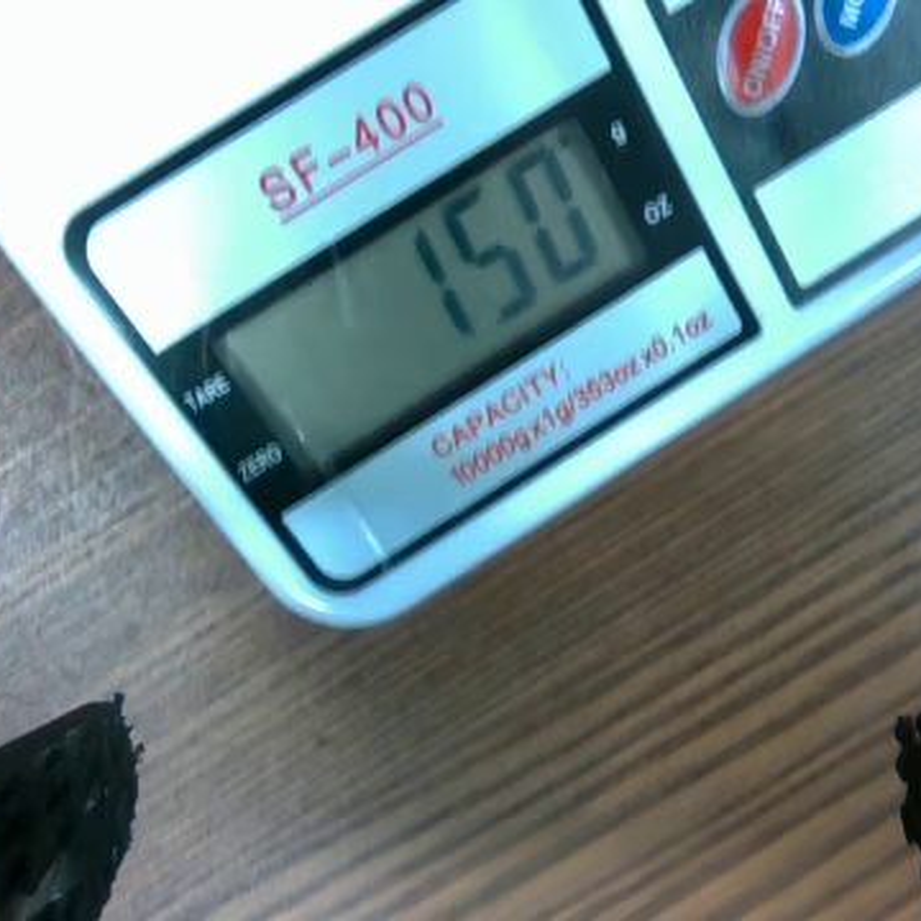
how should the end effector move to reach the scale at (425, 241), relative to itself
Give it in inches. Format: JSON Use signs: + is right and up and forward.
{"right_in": -0.5, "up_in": 2.0, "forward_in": 1.3}
